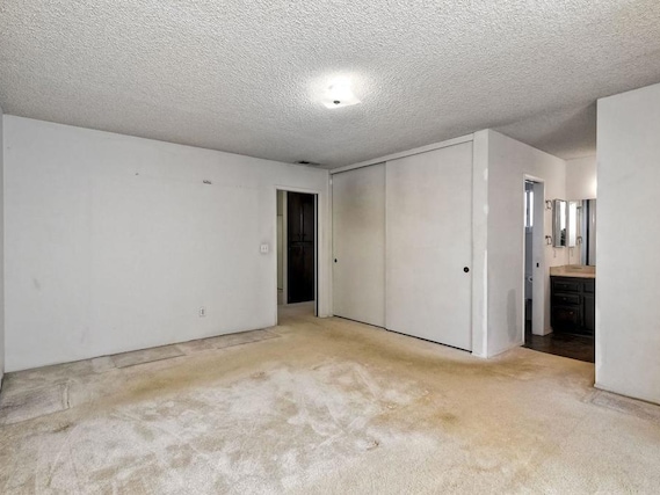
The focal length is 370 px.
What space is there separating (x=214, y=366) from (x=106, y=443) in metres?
1.42

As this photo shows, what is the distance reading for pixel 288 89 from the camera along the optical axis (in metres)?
2.90

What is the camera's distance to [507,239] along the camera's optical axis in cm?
424

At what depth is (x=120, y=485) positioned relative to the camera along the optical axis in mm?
1899

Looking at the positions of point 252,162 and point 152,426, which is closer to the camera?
point 152,426

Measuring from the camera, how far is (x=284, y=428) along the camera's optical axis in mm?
2472

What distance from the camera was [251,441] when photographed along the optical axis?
2.31 metres

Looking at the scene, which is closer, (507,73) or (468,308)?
(507,73)

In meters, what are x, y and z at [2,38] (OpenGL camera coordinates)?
(-1.96, 1.25, -2.20)

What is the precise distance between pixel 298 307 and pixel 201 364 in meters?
3.26

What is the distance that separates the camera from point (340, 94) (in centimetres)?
286

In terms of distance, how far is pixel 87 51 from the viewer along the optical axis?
234cm

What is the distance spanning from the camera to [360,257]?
5.69 meters

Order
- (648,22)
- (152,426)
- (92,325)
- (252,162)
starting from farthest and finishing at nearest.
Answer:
(252,162), (92,325), (152,426), (648,22)

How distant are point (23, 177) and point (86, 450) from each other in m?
2.78

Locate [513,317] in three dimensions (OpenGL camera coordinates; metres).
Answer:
(2.19, -0.83, -4.36)

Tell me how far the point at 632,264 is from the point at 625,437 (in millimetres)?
1344

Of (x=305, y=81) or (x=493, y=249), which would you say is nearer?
(x=305, y=81)

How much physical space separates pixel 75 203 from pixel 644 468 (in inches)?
200

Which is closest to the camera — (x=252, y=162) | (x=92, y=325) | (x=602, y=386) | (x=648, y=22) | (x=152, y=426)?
(x=648, y=22)

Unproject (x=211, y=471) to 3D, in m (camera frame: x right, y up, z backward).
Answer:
(-0.65, -1.23, -2.01)

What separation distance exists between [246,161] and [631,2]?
425 centimetres

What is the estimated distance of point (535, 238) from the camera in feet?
16.7
